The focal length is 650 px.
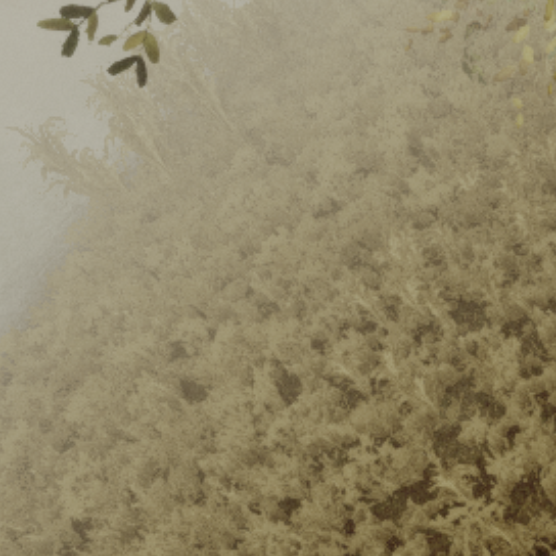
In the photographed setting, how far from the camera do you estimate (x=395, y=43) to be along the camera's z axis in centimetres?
1162

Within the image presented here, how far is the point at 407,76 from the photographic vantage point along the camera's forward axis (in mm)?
10689

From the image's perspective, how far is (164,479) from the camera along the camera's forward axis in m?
8.27

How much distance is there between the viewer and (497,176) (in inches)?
318

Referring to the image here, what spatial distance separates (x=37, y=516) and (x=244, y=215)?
192 inches

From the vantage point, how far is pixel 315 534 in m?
6.04

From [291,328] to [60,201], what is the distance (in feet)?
33.2

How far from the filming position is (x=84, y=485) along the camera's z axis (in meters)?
8.50

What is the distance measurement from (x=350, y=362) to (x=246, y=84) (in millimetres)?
8806

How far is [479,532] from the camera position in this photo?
5144 mm

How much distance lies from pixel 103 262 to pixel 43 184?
688 centimetres

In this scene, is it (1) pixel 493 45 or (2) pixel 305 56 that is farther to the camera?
(2) pixel 305 56

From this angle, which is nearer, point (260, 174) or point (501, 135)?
point (501, 135)

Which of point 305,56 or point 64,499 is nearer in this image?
point 64,499

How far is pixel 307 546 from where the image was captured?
19.8 ft

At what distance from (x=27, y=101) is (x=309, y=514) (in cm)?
2127

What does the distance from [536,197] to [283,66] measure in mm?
7860

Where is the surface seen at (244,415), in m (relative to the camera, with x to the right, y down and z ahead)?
(-0.34, 1.64, 7.78)

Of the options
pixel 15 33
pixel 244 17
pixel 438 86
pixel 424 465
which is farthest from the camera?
pixel 15 33

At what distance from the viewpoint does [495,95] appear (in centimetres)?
898

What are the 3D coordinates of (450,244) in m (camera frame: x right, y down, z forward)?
(2.04, -0.38, 7.47)

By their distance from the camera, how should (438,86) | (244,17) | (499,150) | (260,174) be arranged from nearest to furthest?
1. (499,150)
2. (438,86)
3. (260,174)
4. (244,17)

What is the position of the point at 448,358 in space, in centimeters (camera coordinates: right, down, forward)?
(181, 86, 665)
